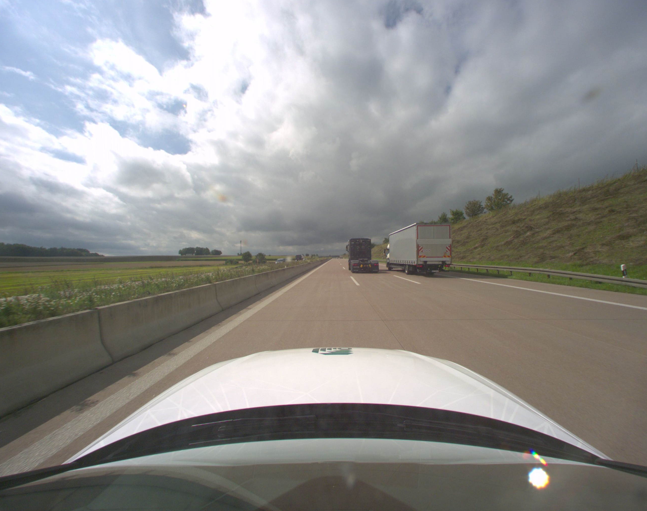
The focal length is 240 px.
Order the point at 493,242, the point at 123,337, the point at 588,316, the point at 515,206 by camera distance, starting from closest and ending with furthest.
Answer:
the point at 123,337
the point at 588,316
the point at 493,242
the point at 515,206

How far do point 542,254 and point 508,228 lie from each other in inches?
469

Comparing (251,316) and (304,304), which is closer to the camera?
(251,316)

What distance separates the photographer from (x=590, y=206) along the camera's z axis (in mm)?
21926

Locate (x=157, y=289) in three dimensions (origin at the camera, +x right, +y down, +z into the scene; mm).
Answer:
(-3554, 728, 5319)

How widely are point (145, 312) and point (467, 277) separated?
707 inches

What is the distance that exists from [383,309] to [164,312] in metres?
5.36

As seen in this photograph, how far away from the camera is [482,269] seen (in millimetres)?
23581

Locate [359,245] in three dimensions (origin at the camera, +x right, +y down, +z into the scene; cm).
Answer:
(386, -106, 2581)

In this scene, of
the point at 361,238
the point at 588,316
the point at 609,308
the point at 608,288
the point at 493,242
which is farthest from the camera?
the point at 493,242

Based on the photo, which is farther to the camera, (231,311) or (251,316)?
(231,311)

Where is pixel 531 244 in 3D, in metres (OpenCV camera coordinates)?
(20.05, -1.08, 23.05)

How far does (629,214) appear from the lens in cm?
1701

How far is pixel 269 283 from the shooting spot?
1255 centimetres

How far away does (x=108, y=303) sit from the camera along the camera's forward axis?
4.05m

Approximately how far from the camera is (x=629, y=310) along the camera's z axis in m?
6.36

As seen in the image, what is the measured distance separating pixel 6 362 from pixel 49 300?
89cm

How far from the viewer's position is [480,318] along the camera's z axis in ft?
18.9

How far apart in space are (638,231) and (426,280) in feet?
46.0

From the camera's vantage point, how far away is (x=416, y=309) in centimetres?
687

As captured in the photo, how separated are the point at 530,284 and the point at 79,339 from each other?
55.2ft

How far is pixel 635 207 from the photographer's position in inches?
685

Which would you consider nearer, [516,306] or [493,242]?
[516,306]
